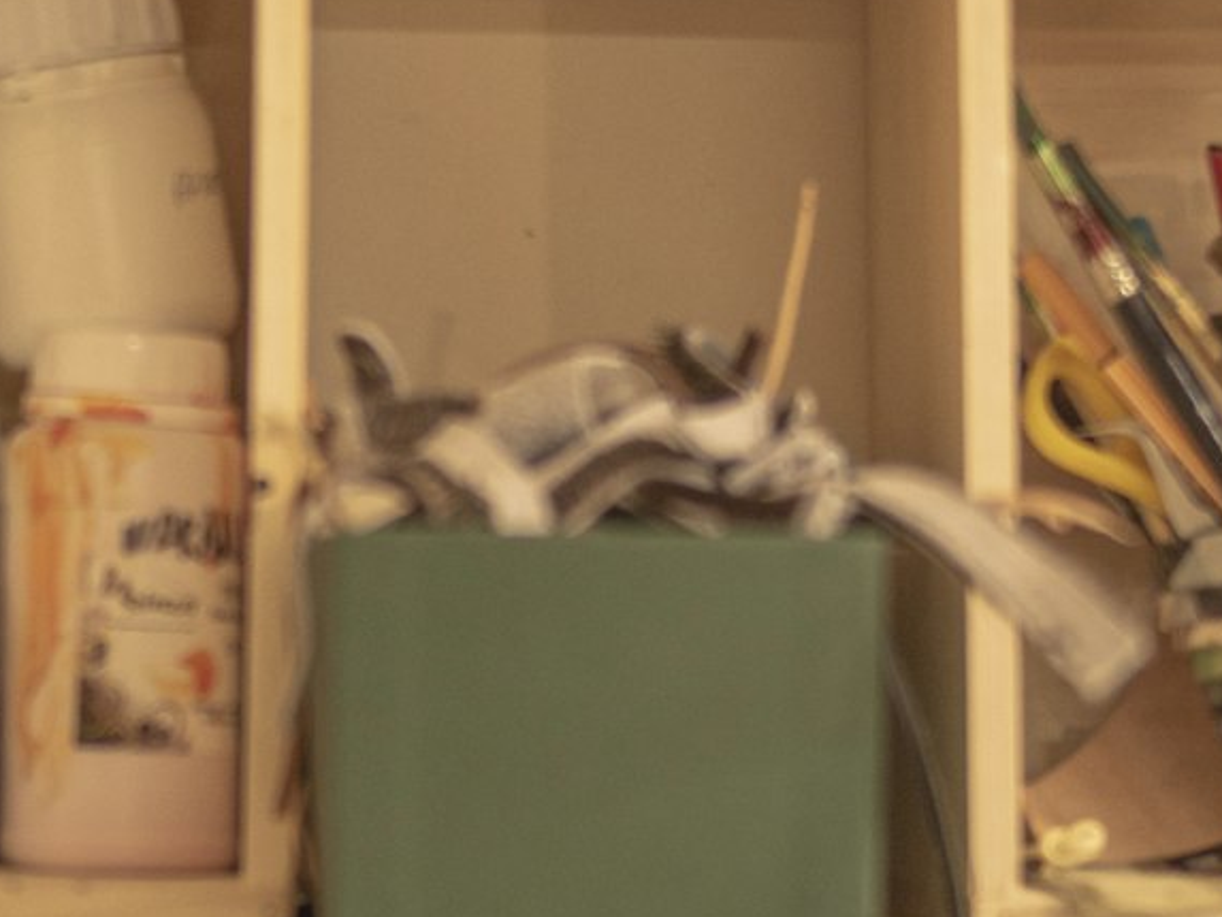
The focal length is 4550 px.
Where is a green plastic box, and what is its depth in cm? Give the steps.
Position in the image: (598, 762)
Opposite edges: (312, 755), (879, 768)
Span in pixels = sqrt((879 - 312)^2 + (768 - 755)^2) = 567 px
True span: about 13.3 cm
Distance = focal length * true span / span in pixels = 4550 * 13.3 / 567 = 106.7 cm
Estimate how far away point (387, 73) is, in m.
1.26
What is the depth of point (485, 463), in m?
1.06
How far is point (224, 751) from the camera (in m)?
1.13
